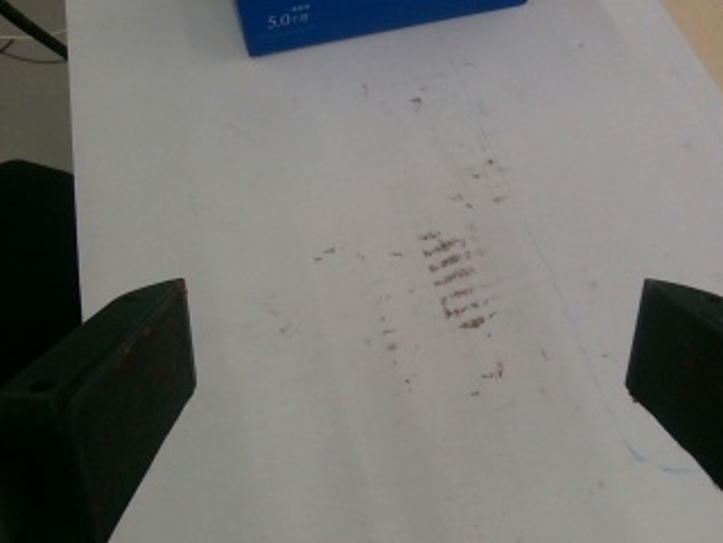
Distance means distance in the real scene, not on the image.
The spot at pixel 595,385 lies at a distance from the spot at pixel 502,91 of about 0.232 m.
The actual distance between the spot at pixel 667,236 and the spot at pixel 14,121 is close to 1.437 m.
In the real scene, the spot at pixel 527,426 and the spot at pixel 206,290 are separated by 0.216 m, point to point.
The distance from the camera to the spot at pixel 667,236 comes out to 0.344 m.
